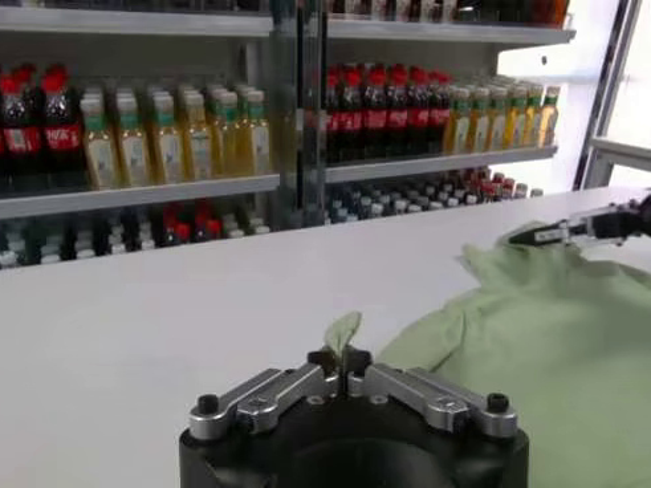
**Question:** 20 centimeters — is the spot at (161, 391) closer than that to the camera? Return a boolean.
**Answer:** False

